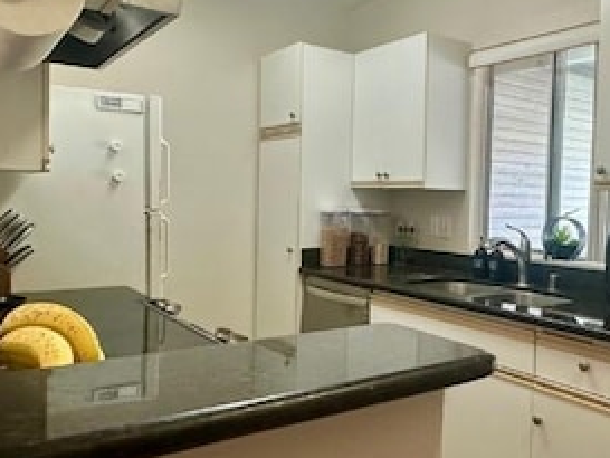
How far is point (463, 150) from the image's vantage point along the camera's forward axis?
3.00 m

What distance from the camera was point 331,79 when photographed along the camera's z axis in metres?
3.28

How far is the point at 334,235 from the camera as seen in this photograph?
3.30 metres

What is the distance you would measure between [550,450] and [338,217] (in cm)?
184

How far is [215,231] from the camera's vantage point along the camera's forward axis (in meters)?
3.55

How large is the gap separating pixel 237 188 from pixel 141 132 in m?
0.86

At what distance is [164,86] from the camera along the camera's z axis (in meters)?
3.37

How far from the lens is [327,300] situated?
3009 mm

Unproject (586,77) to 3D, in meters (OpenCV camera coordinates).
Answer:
(1.31, -0.70, 2.53)

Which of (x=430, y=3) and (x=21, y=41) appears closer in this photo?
(x=21, y=41)

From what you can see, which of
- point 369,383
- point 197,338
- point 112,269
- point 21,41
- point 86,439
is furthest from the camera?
point 112,269

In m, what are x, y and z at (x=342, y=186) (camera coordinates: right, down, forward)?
(0.24, -0.25, 3.35)

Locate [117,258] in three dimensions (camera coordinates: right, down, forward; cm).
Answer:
(-85, 13, 281)

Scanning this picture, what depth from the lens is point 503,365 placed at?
1989 mm

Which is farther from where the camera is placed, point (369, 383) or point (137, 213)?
point (137, 213)

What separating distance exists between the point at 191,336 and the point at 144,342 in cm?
13

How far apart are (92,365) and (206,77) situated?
9.79ft

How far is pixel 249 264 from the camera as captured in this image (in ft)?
12.0

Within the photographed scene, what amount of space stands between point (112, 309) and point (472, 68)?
6.88 feet

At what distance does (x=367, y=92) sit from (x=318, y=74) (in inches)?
11.5

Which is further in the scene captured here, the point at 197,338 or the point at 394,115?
the point at 394,115

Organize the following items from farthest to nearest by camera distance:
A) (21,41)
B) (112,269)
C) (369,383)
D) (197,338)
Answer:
1. (112,269)
2. (197,338)
3. (21,41)
4. (369,383)

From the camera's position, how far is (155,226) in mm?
2913
